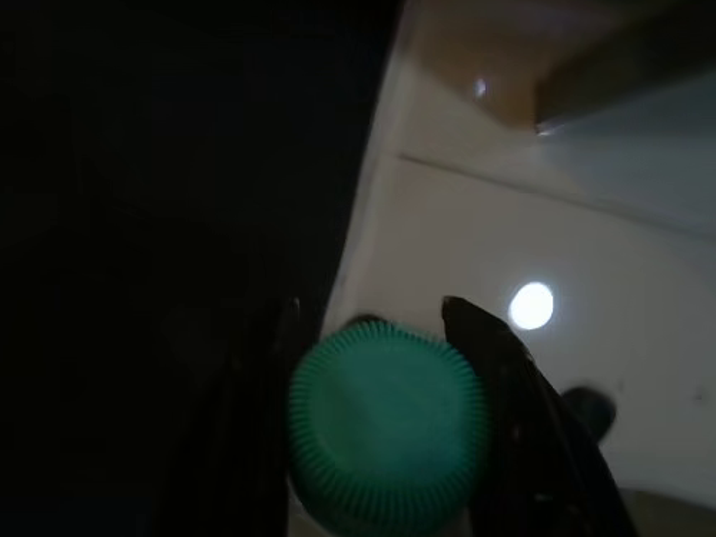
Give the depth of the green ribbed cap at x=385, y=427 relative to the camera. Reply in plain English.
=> The z-distance from the camera to the green ribbed cap at x=385, y=427 is 8 centimetres.
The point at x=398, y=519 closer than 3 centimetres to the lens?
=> no
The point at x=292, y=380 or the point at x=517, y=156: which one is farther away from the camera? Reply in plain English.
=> Given the point at x=292, y=380 and the point at x=517, y=156, the farther one from the lens is the point at x=517, y=156.
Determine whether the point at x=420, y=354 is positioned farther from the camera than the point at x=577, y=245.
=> no
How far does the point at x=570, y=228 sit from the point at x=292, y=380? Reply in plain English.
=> A straight line from the point at x=292, y=380 to the point at x=570, y=228 would be 63 centimetres long.
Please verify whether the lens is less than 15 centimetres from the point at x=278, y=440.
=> yes
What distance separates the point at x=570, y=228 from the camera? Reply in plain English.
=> The distance between the camera and the point at x=570, y=228 comes out to 66 centimetres.
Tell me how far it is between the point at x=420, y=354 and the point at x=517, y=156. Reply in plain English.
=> The straight-line distance between the point at x=420, y=354 and the point at x=517, y=156 is 60 centimetres.
